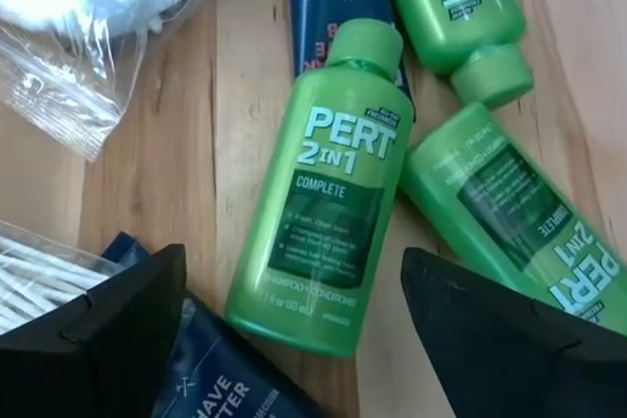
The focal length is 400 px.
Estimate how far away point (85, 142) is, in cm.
13.1
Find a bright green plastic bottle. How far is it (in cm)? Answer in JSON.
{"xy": [327, 199], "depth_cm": 10.6}
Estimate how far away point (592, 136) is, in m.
0.150
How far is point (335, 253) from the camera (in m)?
0.103
